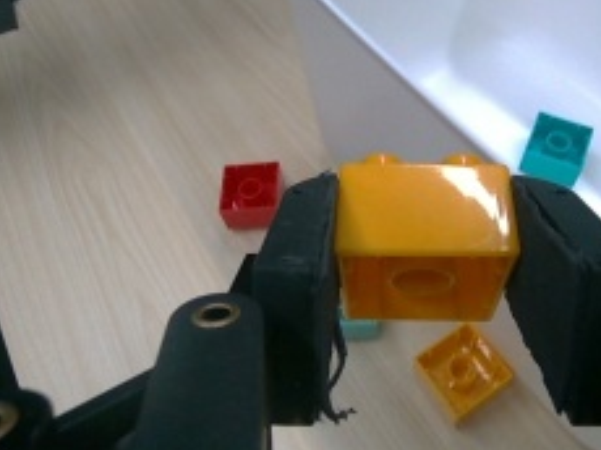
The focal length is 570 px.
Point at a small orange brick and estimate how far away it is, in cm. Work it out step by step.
Pixel: (463, 370)
Opposite edges: (435, 392), (495, 351)
Size in the image = √((495 - 435)² + (392 - 351)²) = 73 px
Real size ≈ 3.3 cm
Distance = focal length × real size / size in the image = 570 × 3.3 / 73 = 25.8 cm
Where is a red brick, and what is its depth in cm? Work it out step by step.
Pixel: (249, 192)
Opposite edges: (250, 163), (250, 228)
Size in the image = 228 - 163 = 65 px
Real size ≈ 3.7 cm
Distance = focal length × real size / size in the image = 570 × 3.7 / 65 = 32.4 cm
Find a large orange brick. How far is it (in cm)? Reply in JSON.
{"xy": [424, 236], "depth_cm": 9.4}
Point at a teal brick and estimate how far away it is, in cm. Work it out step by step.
Pixel: (557, 147)
Opposite edges: (529, 141), (584, 159)
Size in the image = √((584 - 529)² + (159 - 141)²) = 58 px
Real size ≈ 3.1 cm
Distance = focal length × real size / size in the image = 570 × 3.1 / 58 = 30.5 cm
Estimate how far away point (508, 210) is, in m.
0.10
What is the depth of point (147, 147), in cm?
36.0
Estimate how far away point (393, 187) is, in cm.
10.1
